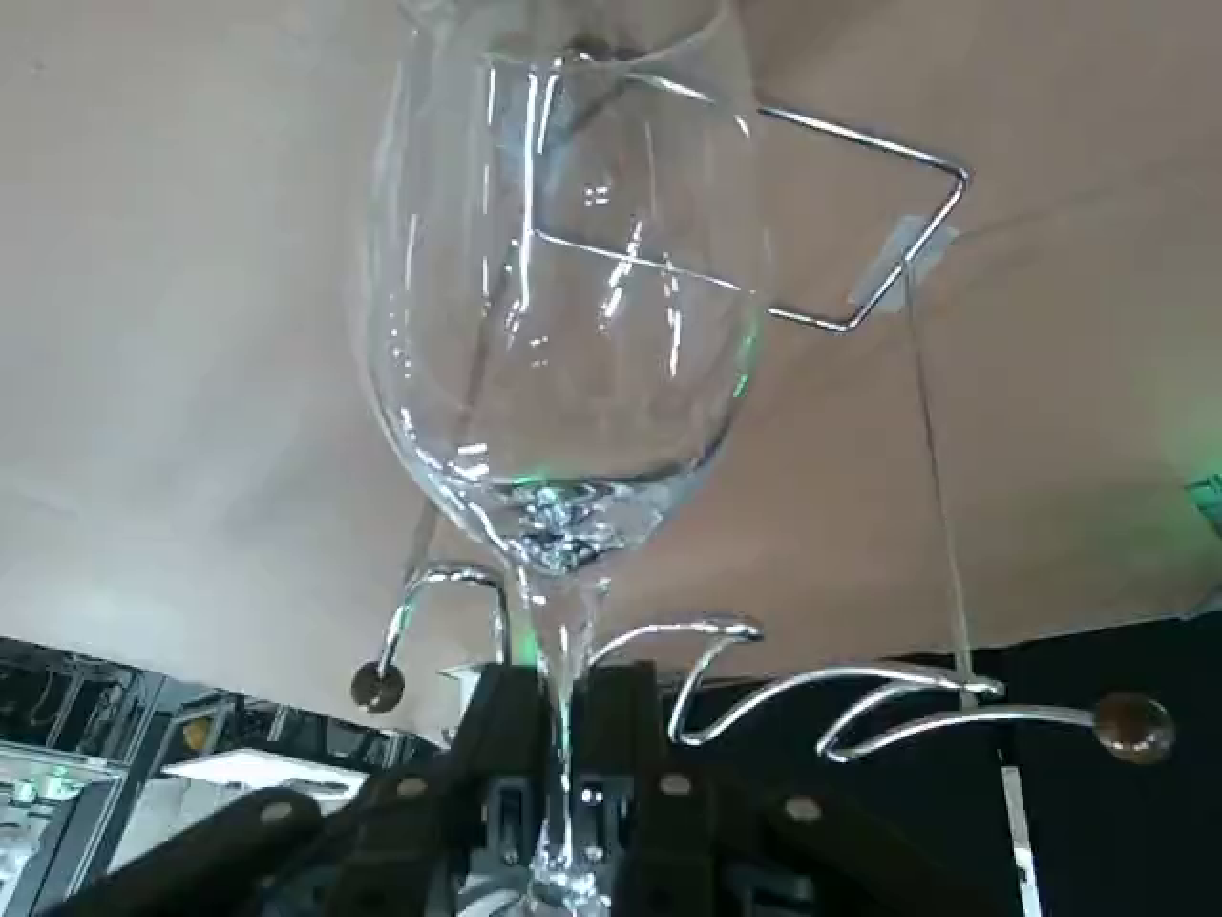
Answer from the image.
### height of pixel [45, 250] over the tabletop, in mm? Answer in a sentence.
It's 0 mm up.

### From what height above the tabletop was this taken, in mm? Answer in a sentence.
The camera is at 310 mm.

